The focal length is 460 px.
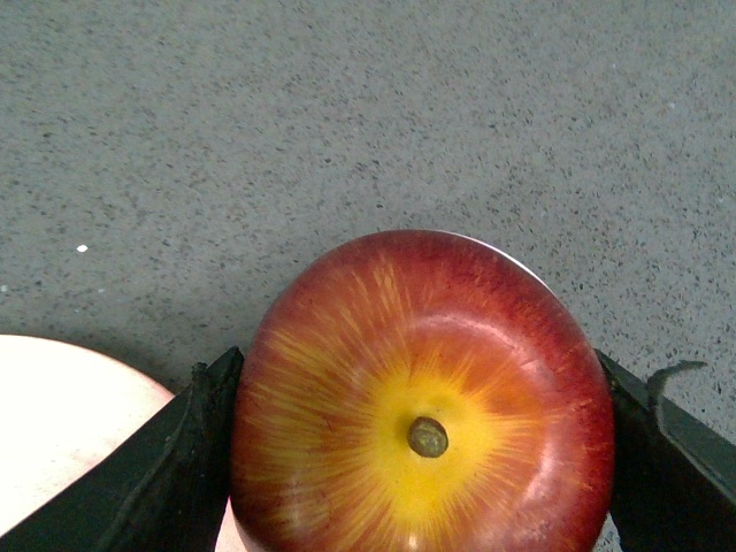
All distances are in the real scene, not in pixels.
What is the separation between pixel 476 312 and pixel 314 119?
0.636ft

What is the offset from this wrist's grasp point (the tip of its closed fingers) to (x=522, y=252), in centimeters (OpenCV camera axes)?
(6.5, -3.3, 12.1)

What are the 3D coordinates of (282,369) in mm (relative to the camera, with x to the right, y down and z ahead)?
(-14, 14, 76)

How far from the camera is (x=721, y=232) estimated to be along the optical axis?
23.9cm

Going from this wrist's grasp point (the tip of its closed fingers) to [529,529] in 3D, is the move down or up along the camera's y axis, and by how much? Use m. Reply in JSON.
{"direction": "down", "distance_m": 0.018}

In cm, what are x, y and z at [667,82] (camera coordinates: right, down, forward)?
(18.1, -12.1, 27.5)

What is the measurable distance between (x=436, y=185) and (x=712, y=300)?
5.81 inches

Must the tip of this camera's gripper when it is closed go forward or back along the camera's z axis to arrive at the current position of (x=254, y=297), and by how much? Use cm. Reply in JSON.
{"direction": "forward", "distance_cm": 10.1}

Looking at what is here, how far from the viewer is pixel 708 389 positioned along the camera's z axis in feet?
0.684

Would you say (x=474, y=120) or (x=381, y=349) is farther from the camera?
(x=474, y=120)

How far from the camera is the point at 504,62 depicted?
0.877 feet

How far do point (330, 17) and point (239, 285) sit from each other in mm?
172

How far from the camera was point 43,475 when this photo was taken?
0.163 metres

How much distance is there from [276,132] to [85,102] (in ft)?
0.318

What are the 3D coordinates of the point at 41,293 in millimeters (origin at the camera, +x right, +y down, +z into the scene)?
(-138, 4, 193)

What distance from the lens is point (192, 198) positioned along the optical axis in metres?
0.217

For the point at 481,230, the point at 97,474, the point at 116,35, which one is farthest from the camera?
the point at 116,35

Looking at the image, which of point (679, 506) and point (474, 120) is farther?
point (474, 120)

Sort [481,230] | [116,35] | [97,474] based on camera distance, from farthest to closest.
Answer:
[116,35], [481,230], [97,474]

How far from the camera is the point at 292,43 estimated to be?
0.843 feet

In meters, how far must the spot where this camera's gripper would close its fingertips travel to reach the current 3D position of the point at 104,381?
0.118

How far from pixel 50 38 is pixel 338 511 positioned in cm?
28.9

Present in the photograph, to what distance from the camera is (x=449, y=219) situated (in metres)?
0.226

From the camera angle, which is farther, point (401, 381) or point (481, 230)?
point (481, 230)

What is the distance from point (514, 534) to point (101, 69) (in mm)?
277

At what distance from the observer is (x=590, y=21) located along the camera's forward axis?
0.942ft

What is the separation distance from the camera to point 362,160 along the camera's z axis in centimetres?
23.3
